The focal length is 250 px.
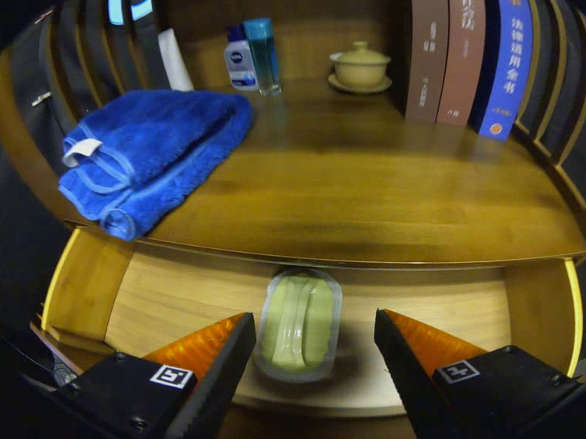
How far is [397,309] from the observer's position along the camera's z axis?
211mm

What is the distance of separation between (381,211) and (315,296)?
0.374 ft

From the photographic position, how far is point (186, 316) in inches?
9.67

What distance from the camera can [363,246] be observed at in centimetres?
14.5

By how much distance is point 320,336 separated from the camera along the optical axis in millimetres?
201

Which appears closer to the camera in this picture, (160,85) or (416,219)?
(416,219)

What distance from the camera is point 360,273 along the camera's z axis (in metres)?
0.239

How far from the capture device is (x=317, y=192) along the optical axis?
180 millimetres

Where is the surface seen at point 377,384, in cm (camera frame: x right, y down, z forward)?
(7.2, 17.3, 17.1)

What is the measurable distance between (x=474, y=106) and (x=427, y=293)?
23.8 cm

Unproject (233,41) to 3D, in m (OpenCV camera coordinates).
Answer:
(-0.096, -0.296, 0.270)

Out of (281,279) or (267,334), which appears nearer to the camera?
(267,334)

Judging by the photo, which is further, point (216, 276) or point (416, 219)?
point (216, 276)

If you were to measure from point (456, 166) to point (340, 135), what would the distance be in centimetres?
11.5

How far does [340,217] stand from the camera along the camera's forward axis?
0.532 ft

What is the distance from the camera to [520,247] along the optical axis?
11.8cm

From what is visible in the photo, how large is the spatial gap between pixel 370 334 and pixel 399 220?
0.132 meters

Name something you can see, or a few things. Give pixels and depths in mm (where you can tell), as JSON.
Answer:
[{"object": "saucer", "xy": [360, 87], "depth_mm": 272}, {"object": "folded blue towel", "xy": [148, 152], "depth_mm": 163}, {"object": "blue-capped bottle", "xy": [259, 54], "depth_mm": 264}, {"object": "wooden drawer", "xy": [163, 301], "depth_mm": 260}, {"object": "countertop", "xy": [355, 186], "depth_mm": 179}, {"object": "clear wrapper", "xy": [300, 324]}]
